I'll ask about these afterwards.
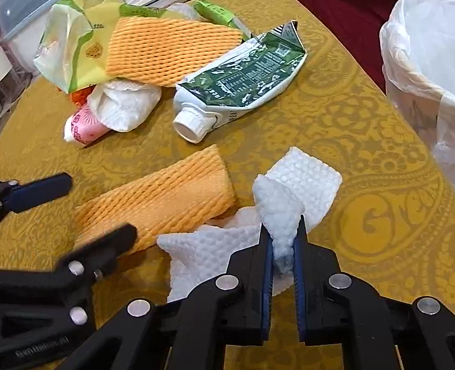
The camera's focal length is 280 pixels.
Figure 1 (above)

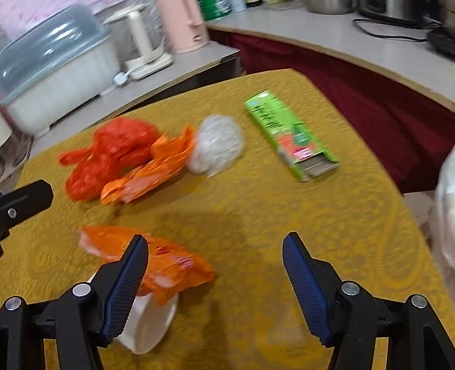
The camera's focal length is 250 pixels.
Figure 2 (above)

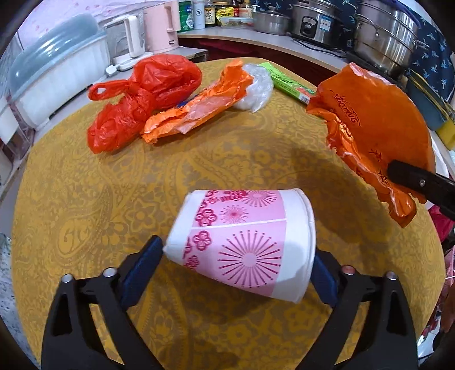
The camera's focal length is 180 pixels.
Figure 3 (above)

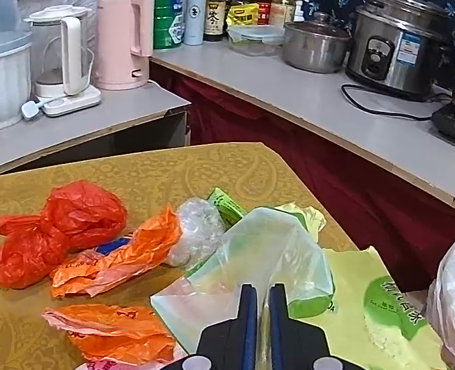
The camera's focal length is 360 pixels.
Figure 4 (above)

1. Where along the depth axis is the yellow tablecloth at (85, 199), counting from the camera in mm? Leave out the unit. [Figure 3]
147
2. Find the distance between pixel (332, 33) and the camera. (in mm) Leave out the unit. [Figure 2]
499
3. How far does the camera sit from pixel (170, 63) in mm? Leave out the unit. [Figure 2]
698
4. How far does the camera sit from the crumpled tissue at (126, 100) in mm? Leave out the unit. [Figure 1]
248
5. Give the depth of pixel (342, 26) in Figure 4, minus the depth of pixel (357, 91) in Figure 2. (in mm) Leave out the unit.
605
